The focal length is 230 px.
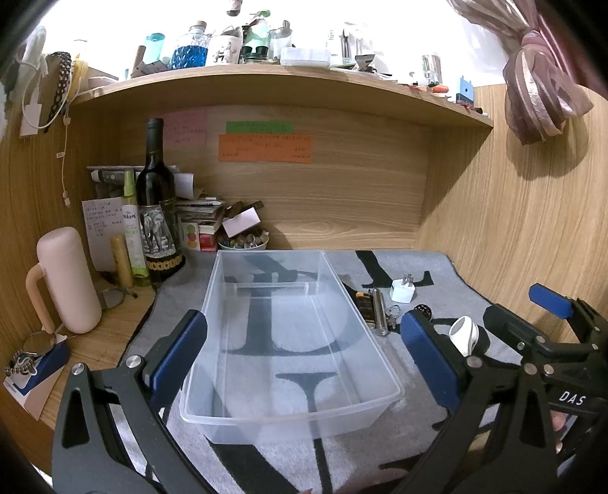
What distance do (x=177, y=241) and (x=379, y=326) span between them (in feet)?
1.126

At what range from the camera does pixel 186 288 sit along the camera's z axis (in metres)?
0.356

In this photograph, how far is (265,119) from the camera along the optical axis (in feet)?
1.469

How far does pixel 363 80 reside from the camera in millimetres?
254

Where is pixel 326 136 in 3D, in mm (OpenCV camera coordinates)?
(50, -247, 484)

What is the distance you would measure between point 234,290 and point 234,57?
362 mm

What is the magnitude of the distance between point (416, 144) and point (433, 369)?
59.2 centimetres

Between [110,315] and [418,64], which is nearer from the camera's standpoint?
[110,315]

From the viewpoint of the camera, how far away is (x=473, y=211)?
39.6 cm

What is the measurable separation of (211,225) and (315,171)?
25.8 cm

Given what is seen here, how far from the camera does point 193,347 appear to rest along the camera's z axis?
8.6cm

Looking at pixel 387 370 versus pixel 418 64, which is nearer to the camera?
pixel 387 370

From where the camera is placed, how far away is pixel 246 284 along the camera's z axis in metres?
0.358

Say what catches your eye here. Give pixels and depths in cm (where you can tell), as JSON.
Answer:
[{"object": "wooden desk", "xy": [95, 350]}, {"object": "clear plastic bin", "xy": [383, 376]}, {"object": "wine bottle", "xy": [157, 212], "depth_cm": 30.1}, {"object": "pink mug", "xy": [67, 281]}]

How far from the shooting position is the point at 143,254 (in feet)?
1.145

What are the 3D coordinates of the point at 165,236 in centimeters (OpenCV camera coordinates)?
(-21.9, -1.6, 32.3)

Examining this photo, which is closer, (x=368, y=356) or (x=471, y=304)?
(x=368, y=356)

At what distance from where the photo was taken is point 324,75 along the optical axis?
24.6 centimetres
